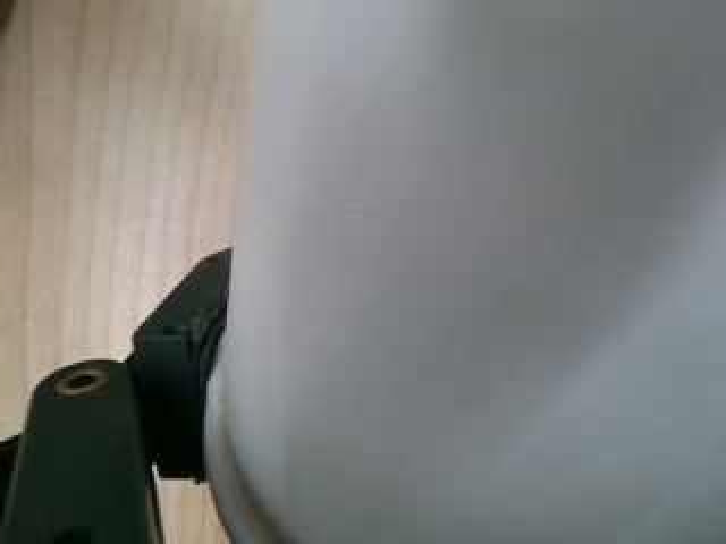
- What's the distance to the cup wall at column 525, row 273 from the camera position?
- 65 mm.
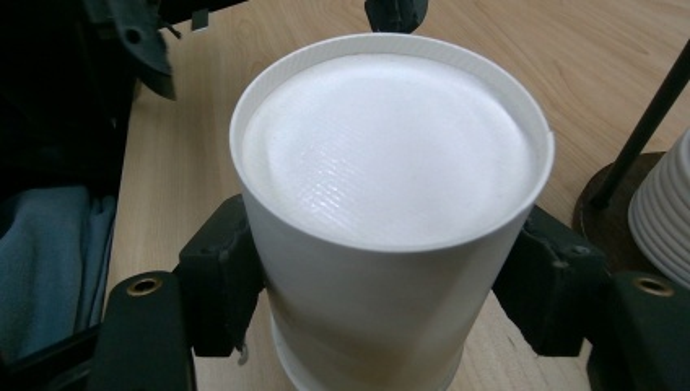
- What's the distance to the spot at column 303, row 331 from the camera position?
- 77 mm.
